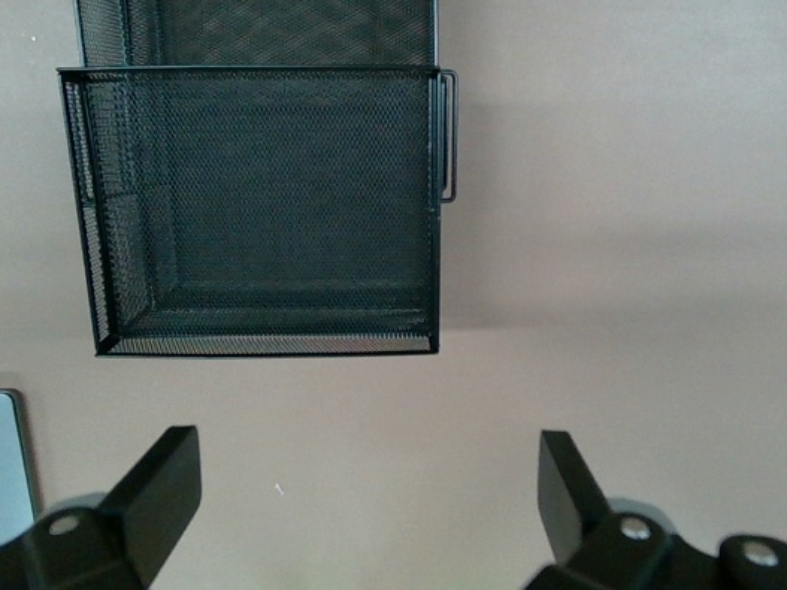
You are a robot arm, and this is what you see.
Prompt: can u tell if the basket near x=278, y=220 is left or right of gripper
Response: Left.

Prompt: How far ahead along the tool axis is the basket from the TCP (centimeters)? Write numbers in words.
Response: Thirty-eight centimetres.

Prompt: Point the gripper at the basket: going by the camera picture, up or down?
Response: Up.

